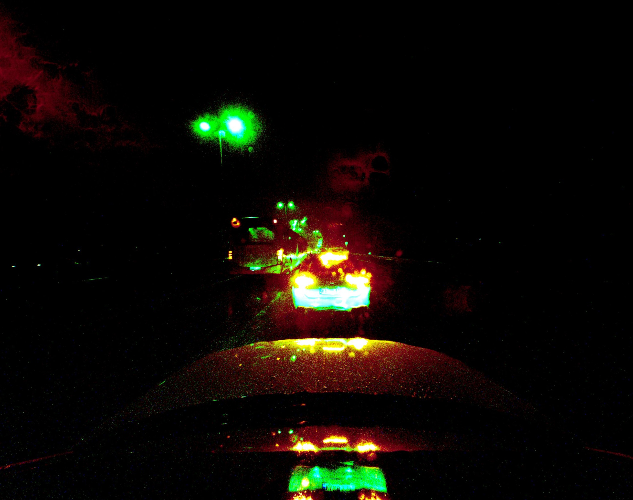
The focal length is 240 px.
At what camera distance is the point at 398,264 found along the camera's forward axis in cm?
2072

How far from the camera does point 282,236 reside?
1106cm

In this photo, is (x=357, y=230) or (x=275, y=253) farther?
(x=357, y=230)

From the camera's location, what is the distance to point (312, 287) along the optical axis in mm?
4849

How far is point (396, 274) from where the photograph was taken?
13986 millimetres

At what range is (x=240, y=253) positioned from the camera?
35.9 ft

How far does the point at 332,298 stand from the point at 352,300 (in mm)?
390

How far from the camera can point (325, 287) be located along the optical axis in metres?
4.83

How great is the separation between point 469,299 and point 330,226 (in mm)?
5026

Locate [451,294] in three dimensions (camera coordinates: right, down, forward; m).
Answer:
(4.27, 1.49, 7.72)

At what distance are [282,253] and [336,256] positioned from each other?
6337 mm

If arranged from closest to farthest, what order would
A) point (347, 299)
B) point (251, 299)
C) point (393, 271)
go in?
point (347, 299) < point (251, 299) < point (393, 271)

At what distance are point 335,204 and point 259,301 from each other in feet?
24.6

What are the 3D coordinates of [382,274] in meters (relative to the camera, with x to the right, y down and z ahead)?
(3.66, 1.51, 14.02)

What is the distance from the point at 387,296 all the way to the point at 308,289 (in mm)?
3760

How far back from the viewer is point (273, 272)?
11.0 metres

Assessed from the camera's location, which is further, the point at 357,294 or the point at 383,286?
the point at 383,286

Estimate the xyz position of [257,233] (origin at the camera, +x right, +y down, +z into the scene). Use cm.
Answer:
(-291, -68, 1091)

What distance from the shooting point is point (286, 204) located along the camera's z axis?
150 feet

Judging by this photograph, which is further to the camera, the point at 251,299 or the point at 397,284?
the point at 251,299

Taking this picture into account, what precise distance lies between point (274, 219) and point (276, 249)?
1.42m

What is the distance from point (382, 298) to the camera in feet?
23.7

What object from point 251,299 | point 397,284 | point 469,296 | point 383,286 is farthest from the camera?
point 251,299
